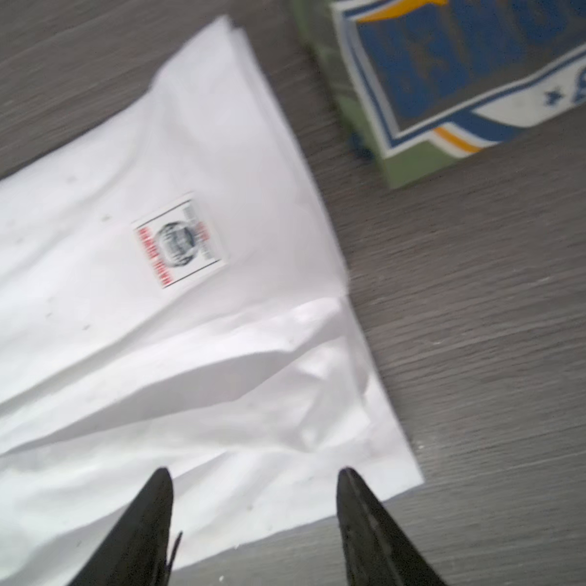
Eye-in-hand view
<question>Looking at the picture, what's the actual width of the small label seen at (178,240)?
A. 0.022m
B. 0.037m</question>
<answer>B</answer>
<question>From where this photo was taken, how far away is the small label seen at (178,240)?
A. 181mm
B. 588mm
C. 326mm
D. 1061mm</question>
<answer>A</answer>
